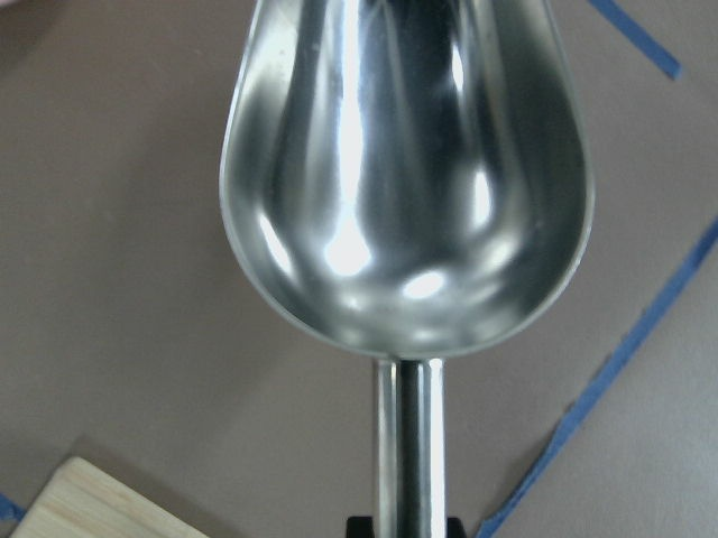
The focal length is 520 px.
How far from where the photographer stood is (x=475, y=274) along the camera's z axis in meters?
0.126

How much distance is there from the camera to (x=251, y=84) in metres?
0.134

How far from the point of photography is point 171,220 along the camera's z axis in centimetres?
26.1

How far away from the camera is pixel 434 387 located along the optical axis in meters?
0.103

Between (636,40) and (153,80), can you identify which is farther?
(636,40)

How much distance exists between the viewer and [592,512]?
285mm

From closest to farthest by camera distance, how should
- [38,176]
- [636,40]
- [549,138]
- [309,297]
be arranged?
[309,297] < [549,138] < [38,176] < [636,40]

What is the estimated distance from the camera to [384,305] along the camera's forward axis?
0.123 meters

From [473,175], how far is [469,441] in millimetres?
190

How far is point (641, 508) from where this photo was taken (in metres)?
0.288

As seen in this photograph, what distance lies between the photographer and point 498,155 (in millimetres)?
133

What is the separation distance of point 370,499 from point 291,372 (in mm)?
80

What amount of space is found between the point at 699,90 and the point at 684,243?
0.087 m

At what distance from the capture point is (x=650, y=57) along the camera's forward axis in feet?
0.939

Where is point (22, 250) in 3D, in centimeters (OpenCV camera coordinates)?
(-16.6, -0.8, 25.4)

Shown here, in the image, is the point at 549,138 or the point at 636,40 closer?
the point at 549,138

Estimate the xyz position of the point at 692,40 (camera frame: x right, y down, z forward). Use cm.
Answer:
(18.6, -12.7, 28.9)

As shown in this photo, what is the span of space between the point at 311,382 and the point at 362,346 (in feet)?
0.517

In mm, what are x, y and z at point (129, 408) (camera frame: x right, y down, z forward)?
(-116, 71, 260)

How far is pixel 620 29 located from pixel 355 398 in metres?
0.248

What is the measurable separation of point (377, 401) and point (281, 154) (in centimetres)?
6.5

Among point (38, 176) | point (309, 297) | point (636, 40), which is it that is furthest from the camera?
point (636, 40)

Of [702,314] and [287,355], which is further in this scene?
[702,314]
